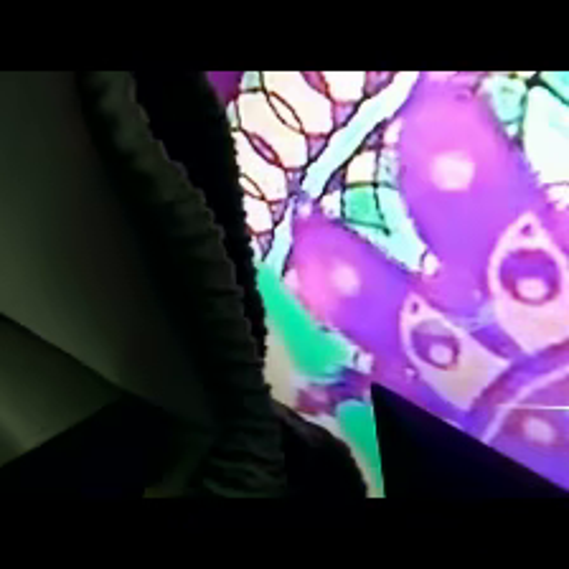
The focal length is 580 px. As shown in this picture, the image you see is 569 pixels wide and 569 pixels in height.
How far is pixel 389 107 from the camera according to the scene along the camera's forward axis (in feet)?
0.512

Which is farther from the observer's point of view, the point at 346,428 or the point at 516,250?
the point at 346,428

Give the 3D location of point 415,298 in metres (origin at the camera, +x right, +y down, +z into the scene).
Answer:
(0.051, -0.005, 0.177)

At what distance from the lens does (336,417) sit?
8.63 inches

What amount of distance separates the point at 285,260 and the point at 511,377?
7.9 cm

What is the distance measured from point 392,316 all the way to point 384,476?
5.4 centimetres

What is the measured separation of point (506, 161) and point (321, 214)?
0.056 meters

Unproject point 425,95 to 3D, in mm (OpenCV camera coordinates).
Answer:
(46, -57, 149)

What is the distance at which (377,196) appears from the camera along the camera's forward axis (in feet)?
0.557

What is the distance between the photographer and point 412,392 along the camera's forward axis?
7.59 inches

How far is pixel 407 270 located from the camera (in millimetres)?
174

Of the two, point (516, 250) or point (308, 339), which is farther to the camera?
point (308, 339)

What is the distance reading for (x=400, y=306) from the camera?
181 mm

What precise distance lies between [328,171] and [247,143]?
0.030m

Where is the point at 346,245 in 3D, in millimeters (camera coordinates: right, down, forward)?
(31, -22, 183)

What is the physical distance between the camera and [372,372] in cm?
19.9

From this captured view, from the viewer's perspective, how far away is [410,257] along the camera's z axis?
0.172 m

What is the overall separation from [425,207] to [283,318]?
69mm

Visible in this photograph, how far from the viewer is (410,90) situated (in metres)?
0.151

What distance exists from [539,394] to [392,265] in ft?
0.182

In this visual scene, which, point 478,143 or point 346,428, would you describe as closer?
point 478,143
